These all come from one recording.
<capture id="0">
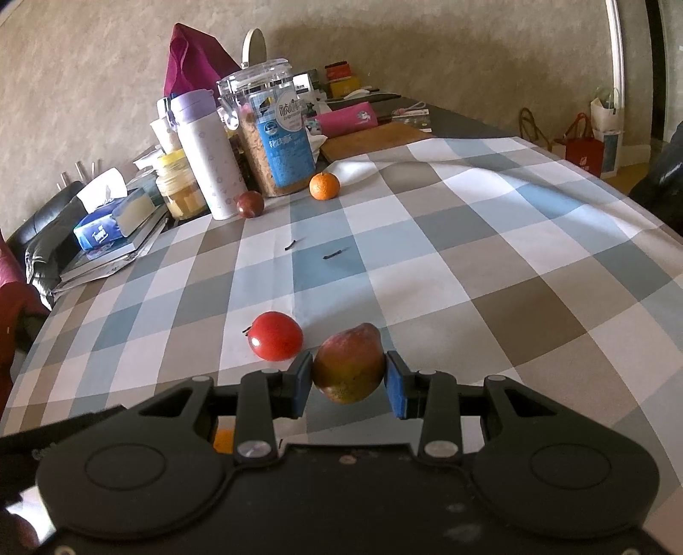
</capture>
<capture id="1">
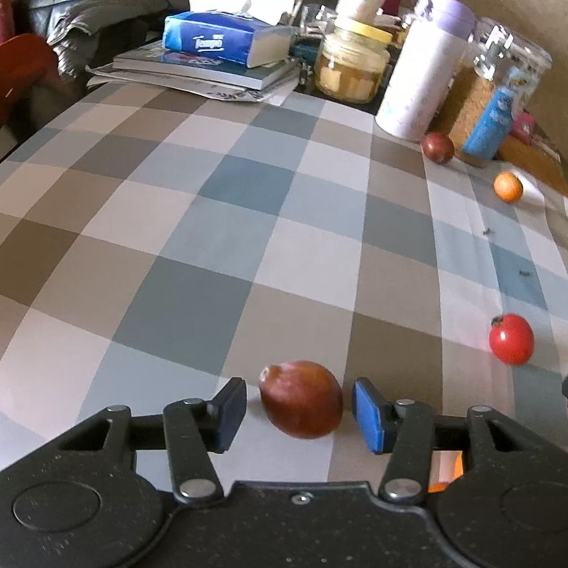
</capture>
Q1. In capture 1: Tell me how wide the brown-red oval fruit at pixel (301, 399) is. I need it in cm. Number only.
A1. 3.5

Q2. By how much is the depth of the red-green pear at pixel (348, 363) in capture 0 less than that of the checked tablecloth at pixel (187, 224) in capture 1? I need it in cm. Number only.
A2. 10.0

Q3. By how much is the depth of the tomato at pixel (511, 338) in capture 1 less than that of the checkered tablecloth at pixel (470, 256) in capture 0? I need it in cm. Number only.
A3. 5.2

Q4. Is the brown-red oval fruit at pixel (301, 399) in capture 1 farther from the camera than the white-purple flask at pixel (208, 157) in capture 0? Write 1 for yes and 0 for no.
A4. 0

